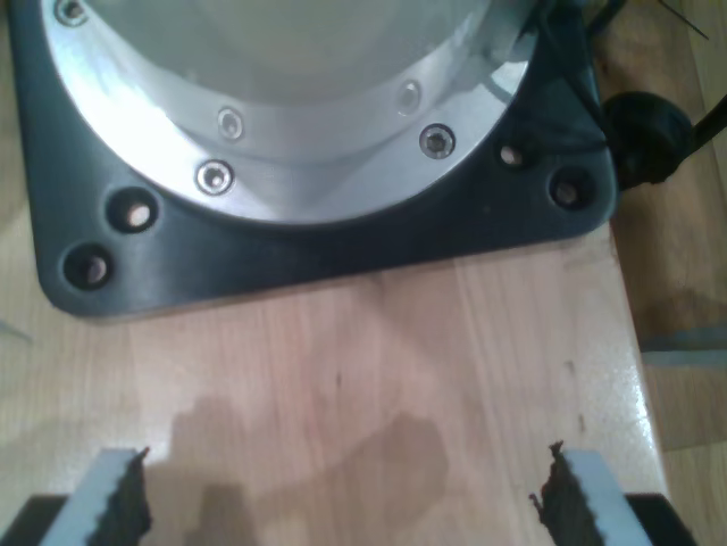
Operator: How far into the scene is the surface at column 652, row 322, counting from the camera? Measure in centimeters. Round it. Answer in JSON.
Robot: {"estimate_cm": 99}
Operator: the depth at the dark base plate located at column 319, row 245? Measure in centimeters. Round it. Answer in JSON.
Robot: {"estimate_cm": 18}
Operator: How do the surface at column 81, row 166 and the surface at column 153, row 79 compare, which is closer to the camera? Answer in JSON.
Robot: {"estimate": "surface at column 153, row 79"}
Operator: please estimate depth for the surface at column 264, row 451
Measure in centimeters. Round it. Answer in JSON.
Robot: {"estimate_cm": 17}
